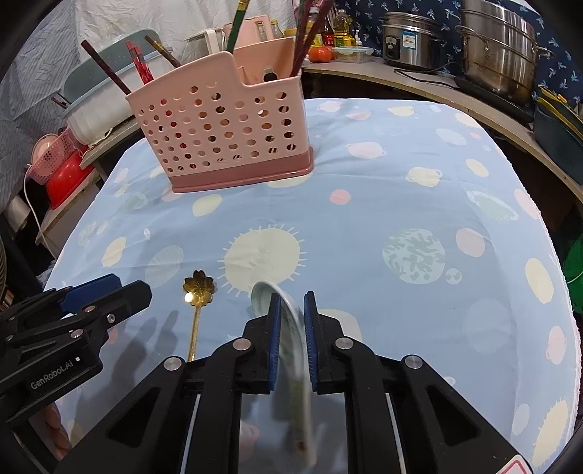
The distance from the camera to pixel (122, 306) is 10.0 cm.
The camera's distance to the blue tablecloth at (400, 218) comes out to 17.6 cm.
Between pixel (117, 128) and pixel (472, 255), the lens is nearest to pixel (472, 255).
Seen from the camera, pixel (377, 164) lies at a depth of 22.4 cm.
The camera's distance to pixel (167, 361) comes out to 6.2 cm.
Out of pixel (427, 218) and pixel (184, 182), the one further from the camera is pixel (184, 182).
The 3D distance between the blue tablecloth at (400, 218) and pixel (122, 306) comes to 21.3 cm.
